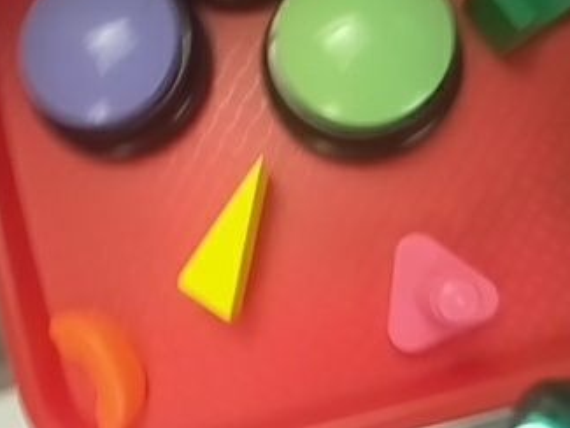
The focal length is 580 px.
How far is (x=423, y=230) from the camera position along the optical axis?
0.963 ft

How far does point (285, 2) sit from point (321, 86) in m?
0.04

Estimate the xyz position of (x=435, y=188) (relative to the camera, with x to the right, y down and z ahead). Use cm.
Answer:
(7.7, -1.3, 29.6)

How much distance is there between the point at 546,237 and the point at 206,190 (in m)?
0.18

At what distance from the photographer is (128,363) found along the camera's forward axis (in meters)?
0.29

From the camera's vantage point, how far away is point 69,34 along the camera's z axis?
281 mm

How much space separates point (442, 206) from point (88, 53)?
0.618 ft

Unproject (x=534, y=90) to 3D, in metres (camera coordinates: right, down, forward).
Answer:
(0.127, -0.064, 0.297)

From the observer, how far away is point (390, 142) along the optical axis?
285mm

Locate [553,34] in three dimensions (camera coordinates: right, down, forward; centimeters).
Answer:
(13.8, -9.3, 30.0)

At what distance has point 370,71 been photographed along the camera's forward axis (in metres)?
0.27

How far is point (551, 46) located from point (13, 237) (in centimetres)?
29.8

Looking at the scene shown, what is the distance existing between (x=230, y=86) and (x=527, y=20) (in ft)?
0.49

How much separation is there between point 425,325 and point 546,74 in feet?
0.47

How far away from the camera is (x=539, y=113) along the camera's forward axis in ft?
0.97

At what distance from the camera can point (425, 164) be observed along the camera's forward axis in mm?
298

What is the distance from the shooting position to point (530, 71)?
0.980ft

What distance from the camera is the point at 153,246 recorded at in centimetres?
30.6
